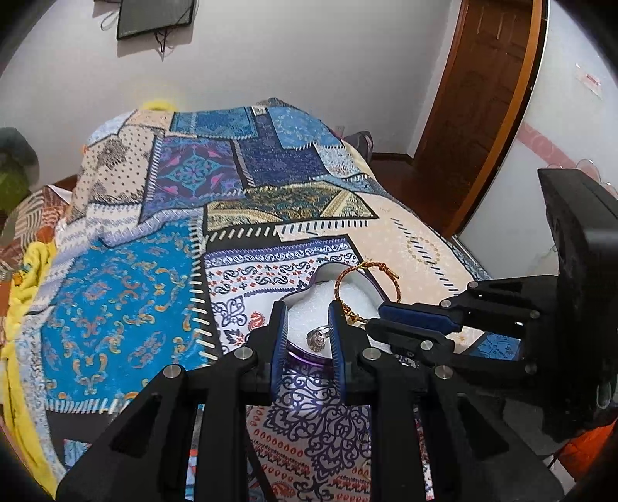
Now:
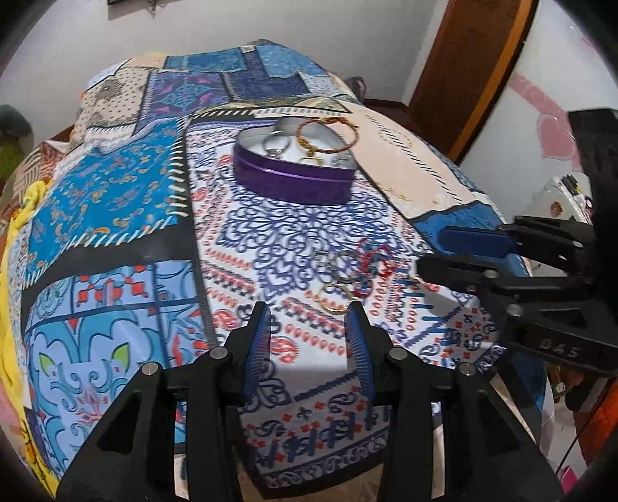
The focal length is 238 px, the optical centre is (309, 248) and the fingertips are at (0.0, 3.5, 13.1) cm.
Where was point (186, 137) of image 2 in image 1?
[206, 276]
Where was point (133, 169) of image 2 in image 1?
[148, 303]
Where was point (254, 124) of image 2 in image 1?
[282, 259]
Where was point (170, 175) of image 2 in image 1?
[197, 337]
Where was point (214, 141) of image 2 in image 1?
[240, 287]
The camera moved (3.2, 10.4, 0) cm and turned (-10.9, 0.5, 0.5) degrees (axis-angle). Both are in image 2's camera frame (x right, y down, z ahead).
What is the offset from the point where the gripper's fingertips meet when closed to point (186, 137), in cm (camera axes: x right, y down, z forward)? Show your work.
In image 1: (206, 276)
Lens distortion: too large to triangulate
Depth ≈ 20.5 cm
Right of the camera ≈ -12.9 cm
Down from the camera ≈ -11.7 cm
From the fingertips = (right, down, depth) - fingertips = (-12.9, -11.7, 20.5) - (0.0, 3.5, 13.1) = (-12.9, -15.2, 7.4) cm
If I closed now, would that point be between the fingertips? no
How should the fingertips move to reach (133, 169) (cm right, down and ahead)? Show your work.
In image 1: (148, 303)
Lens distortion: too large to triangulate
Depth ≈ 19.0 cm
Right of the camera ≈ -18.6 cm
Down from the camera ≈ -8.4 cm
From the fingertips = (right, down, depth) - fingertips = (-18.6, -8.4, 19.0) - (0.0, 3.5, 13.1) = (-18.6, -11.9, 5.9) cm
If I closed now, would that point be between the fingertips? no
